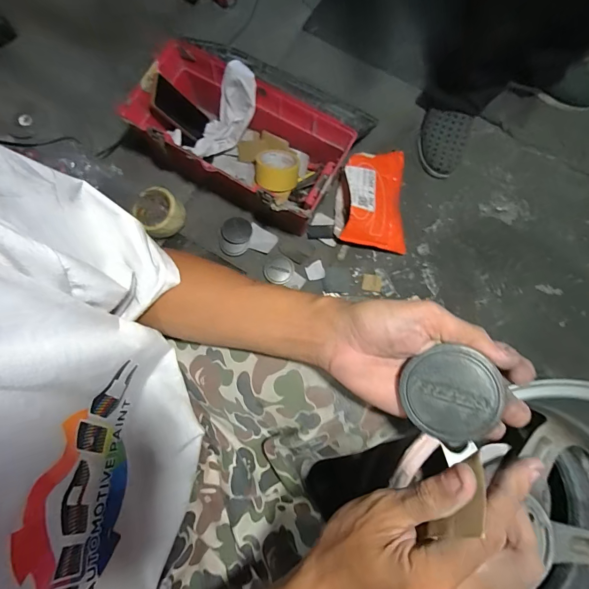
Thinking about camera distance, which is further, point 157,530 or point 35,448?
point 157,530

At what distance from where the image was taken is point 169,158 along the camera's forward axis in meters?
0.849

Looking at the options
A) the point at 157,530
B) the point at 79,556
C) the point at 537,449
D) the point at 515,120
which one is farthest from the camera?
the point at 515,120

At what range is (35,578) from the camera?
0.229 meters

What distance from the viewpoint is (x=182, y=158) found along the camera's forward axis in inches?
32.79

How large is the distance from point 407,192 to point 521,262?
301 mm

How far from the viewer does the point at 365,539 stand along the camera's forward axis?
226 millimetres

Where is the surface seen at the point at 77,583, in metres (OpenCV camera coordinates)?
(-0.169, 0.226, 0.279)

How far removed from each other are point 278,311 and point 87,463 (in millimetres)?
196

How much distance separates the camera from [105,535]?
1.024ft

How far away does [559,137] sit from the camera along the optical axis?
2.854 feet

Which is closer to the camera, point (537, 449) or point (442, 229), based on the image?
point (537, 449)

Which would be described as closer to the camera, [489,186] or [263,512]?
[263,512]

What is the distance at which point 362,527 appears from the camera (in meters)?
0.230

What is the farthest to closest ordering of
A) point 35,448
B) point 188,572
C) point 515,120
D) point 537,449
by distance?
point 515,120
point 537,449
point 188,572
point 35,448

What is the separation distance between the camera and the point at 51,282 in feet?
0.728

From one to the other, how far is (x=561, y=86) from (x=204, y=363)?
3.533ft

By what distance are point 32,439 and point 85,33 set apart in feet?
3.729

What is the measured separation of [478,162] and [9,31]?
1.235 meters

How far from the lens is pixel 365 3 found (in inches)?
36.57

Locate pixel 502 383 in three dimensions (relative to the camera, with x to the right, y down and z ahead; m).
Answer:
(0.136, 0.058, 0.233)

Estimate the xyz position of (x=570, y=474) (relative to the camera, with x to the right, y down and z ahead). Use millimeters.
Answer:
(490, 320, 635)

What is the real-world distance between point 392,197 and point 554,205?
0.395 m
